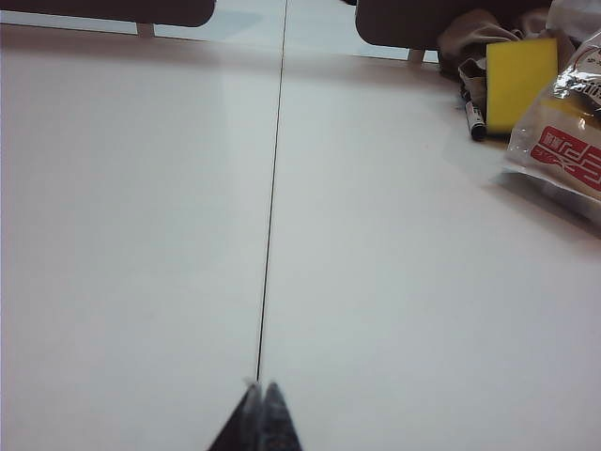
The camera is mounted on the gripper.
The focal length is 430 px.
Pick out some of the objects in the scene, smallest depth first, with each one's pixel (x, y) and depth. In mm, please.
plastic snack bag: [557, 142]; 353 mm
yellow sponge: [516, 71]; 460 mm
brown cloth: [462, 45]; 557 mm

